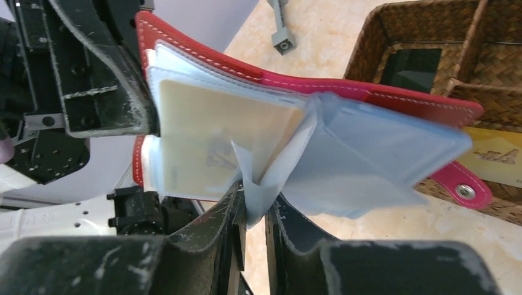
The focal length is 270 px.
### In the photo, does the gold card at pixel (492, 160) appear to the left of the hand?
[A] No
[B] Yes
[A]

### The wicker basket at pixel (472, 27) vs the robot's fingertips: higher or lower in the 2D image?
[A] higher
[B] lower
[A]

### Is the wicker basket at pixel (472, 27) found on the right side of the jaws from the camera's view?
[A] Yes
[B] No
[A]

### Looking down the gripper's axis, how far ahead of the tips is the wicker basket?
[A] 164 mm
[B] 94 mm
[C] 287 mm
[A]

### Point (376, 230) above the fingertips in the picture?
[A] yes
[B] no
[B]

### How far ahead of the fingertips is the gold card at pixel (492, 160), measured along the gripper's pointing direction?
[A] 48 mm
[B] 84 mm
[B]

